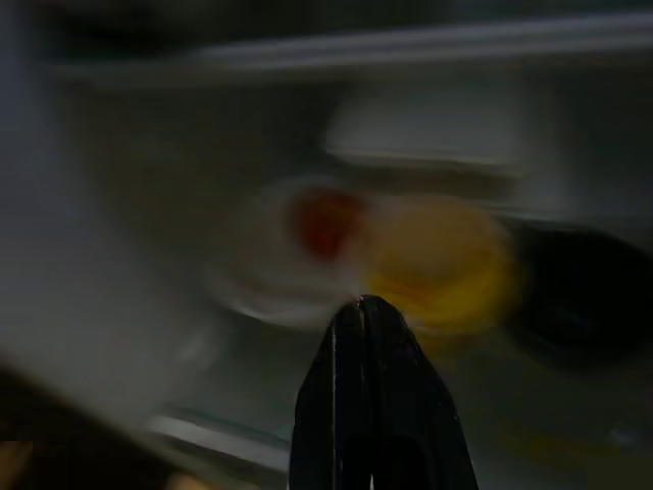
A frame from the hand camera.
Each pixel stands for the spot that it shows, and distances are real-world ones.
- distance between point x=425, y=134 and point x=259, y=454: 26.3cm
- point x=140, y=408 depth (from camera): 29.5cm
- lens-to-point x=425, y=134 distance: 32.2cm
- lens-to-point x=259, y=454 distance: 27.8cm
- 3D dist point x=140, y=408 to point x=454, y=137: 30.6cm
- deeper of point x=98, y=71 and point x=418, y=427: point x=98, y=71
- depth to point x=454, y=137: 31.4cm
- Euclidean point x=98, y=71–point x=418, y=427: 24.6cm
